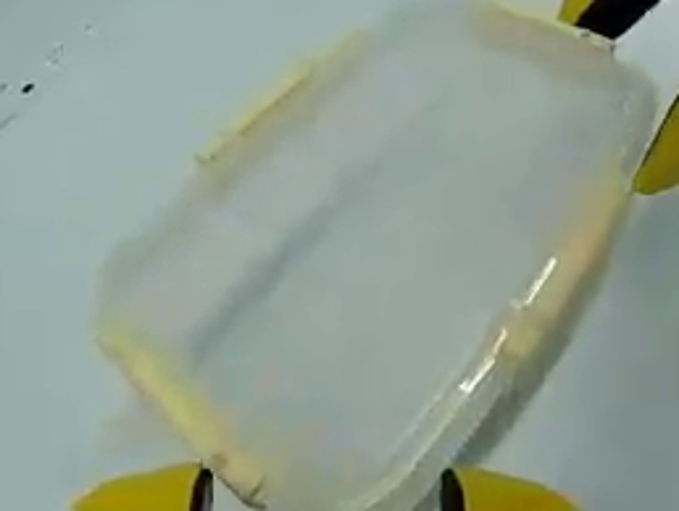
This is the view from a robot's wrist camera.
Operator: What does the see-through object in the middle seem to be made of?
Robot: Clear or translucent plastic
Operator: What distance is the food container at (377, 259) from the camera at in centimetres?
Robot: 22.1cm.
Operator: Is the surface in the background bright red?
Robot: No, the background surface is a pale bluish grey.
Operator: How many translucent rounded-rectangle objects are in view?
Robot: Just one
